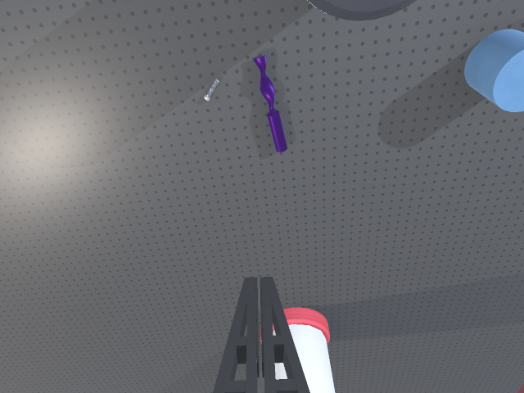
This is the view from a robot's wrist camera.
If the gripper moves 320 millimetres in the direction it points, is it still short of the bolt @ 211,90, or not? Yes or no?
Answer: No
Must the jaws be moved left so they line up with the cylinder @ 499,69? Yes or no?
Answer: No
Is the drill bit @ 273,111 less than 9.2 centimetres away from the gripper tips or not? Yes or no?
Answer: No
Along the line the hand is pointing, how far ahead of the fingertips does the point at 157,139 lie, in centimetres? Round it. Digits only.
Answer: 18
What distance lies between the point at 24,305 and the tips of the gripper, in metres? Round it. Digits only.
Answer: 0.42
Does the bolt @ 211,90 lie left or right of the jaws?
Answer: left
